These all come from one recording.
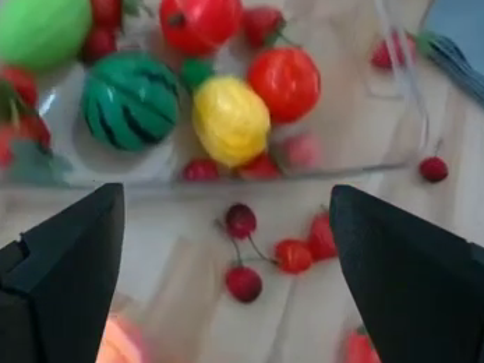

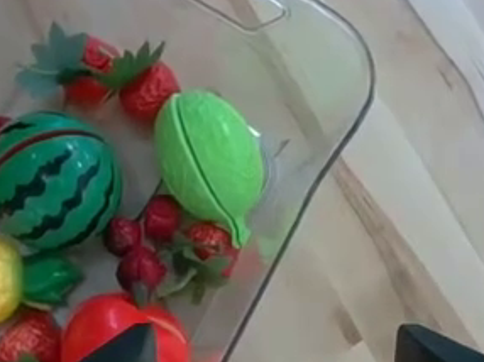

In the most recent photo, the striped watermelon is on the left.
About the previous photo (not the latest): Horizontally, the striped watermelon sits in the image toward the left.
